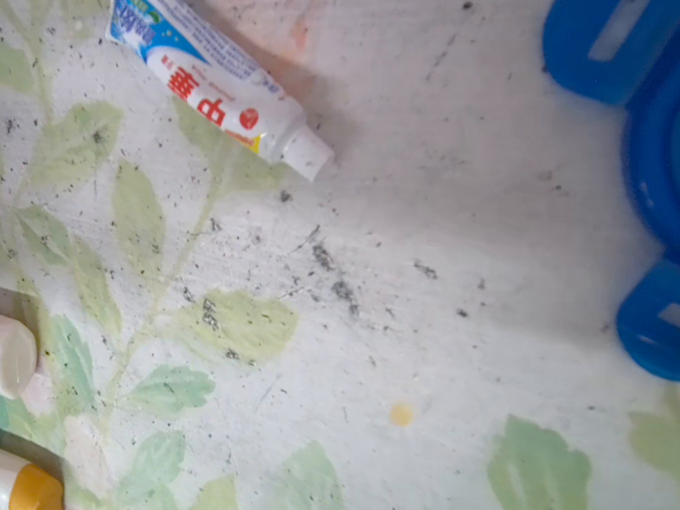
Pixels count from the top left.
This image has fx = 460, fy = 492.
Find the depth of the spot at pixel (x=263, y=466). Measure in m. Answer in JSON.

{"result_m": 0.189}

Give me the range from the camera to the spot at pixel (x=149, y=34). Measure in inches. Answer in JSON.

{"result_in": 5.9}

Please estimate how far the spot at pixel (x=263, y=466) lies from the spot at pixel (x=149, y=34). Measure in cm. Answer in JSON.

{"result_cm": 16.3}

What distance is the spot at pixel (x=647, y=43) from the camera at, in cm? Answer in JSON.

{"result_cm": 14.2}

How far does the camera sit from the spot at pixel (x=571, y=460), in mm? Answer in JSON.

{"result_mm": 165}

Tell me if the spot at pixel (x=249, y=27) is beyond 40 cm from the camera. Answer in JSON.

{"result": false}

